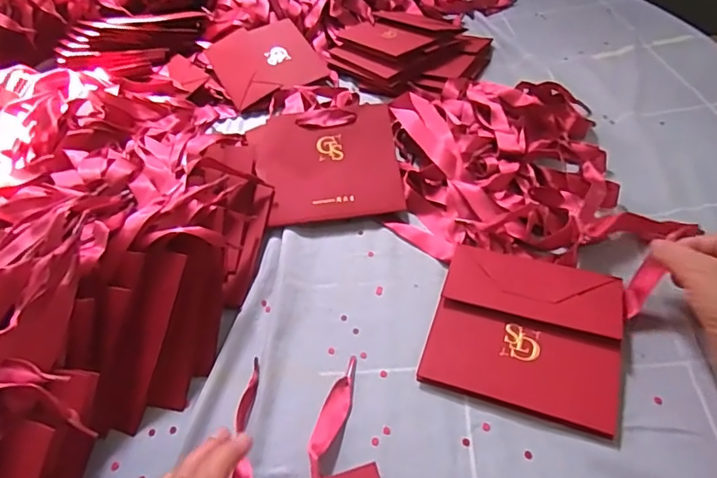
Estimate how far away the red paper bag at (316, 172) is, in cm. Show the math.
Edge pixels: (256, 174), (396, 156)
True span ≈ 15.1 cm
Apparent span = √((396 − 256)² + (174 − 156)²) = 141 px
Focal length ≈ 520 px
Depth = focal length × true span ÷ apparent span = 520 × 15.1 ÷ 141 = 55.7 cm
